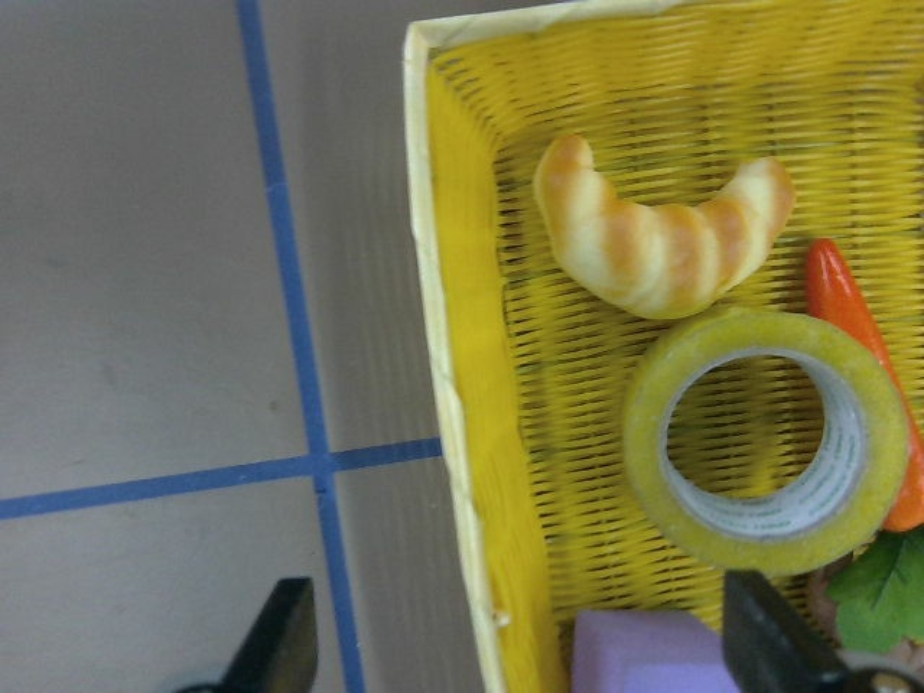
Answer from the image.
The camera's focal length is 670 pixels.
<question>How far apart are the jaw tips and the white printed core at pixel (784, 513)? No need to be exact.</question>
<answer>188 millimeters</answer>
